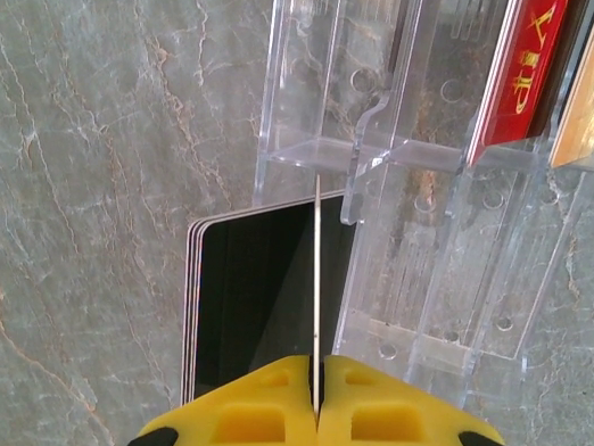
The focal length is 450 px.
estimated depth of point 126,288:
10.3 inches
depth of point 373,222:
8.0 inches
point 402,356 distance from viewpoint:
8.8 inches
lens-to-point 539,232 distance:
7.3 inches
point 233,419 camera depth:
2.9 inches
point 453,159 to point 539,232 straight line:
1.9 inches
point 453,159 z distance from camera:
7.1 inches
lens-to-point 475,318 distance:
8.1 inches
